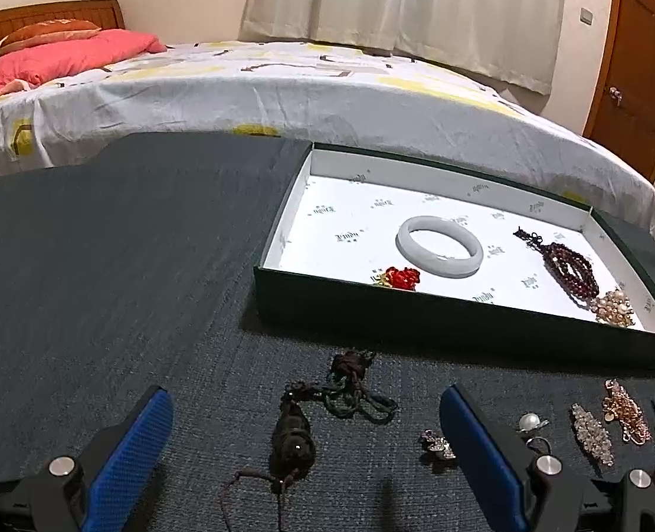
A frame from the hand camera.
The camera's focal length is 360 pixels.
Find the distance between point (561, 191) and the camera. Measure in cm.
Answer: 54
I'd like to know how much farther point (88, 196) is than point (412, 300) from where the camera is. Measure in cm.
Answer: 12
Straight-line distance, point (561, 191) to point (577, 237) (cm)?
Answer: 27
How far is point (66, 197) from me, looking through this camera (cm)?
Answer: 29
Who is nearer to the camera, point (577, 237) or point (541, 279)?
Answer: point (541, 279)
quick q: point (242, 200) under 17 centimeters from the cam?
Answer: nope
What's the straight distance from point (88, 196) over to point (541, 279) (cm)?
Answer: 41
